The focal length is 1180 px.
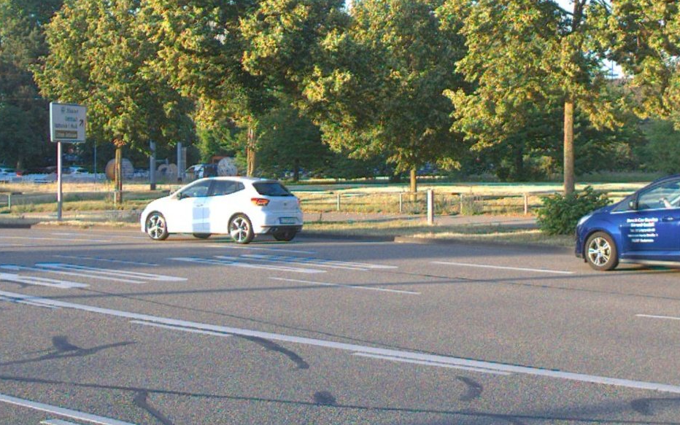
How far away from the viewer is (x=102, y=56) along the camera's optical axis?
43672 mm

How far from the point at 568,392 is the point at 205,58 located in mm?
24905

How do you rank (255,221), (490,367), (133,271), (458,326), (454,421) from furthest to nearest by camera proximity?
(255,221) → (133,271) → (458,326) → (490,367) → (454,421)

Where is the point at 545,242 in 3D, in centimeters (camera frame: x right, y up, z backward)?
(432, -59, -2486)

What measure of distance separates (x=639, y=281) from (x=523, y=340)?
695cm

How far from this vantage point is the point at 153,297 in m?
14.4

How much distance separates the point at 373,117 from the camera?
34258 mm

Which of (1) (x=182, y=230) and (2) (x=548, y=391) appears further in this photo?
(1) (x=182, y=230)

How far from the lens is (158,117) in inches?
1850

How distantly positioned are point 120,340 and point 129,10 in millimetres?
34575

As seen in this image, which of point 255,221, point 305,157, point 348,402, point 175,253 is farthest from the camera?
point 305,157

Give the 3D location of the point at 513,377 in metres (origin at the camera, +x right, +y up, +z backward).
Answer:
(1.32, -1.20, -9.06)

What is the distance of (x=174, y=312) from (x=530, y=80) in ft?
56.0

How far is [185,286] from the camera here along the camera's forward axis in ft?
52.1

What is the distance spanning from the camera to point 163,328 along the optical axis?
11.6 metres

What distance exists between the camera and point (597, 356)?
33.4 feet

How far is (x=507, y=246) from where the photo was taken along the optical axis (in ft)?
83.3

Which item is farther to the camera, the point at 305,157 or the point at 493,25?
the point at 305,157

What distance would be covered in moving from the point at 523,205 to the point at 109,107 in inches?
630

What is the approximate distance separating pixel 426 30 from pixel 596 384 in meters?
30.2

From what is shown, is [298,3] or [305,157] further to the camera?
[305,157]

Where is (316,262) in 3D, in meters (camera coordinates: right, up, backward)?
(-0.41, -0.83, -20.40)

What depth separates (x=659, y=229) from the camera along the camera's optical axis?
1867cm
